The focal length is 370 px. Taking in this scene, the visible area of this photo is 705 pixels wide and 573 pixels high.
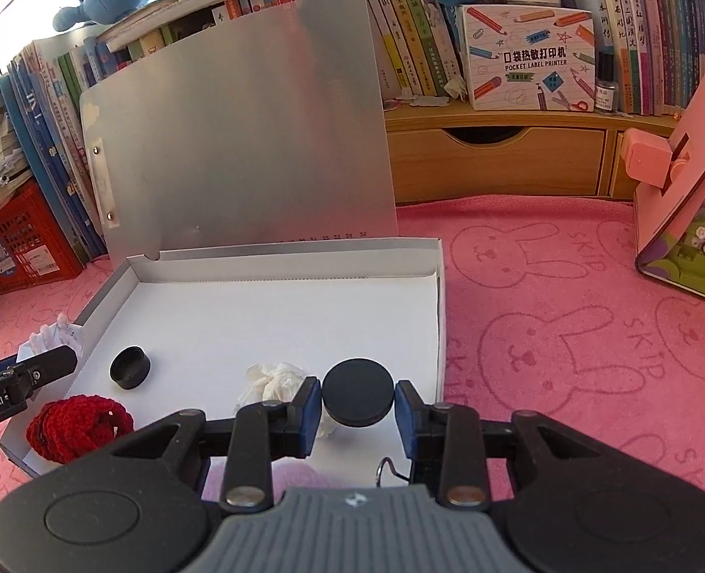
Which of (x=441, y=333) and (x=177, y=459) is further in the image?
(x=441, y=333)

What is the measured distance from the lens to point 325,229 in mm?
321

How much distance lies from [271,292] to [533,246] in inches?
8.42

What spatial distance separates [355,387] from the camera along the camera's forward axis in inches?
5.54

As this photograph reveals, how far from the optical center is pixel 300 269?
0.949ft

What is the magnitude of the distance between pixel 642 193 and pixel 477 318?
20.4 centimetres

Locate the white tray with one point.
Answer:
(436, 298)

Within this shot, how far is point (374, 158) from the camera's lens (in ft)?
0.938

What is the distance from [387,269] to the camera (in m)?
0.273

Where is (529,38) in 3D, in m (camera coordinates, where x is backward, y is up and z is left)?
(-0.236, 0.205, -0.144)

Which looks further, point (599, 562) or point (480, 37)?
point (480, 37)

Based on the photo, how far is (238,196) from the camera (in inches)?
12.73

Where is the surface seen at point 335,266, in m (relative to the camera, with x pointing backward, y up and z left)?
(-0.281, 0.015, 0.013)

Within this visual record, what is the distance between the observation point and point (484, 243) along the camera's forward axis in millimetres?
297

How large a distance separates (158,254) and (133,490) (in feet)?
1.062

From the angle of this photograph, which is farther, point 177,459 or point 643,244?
point 643,244

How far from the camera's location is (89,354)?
27.3 centimetres

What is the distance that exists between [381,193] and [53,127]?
1.223 ft
